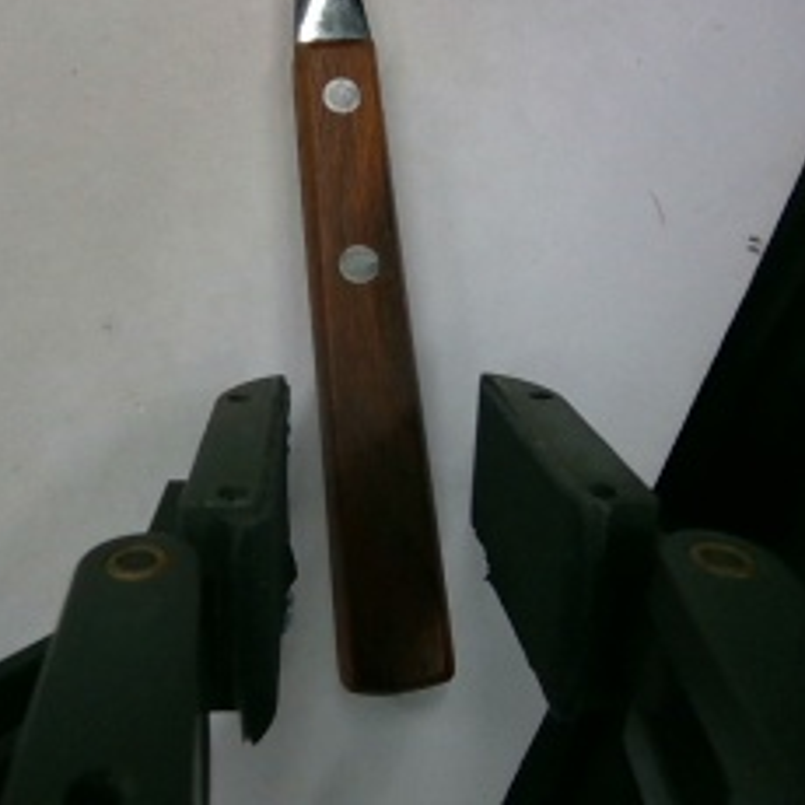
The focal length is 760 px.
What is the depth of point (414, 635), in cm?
10.6
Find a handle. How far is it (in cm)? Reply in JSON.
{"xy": [362, 369], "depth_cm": 11.1}
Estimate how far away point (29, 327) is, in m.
0.120
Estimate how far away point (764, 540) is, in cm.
12.0
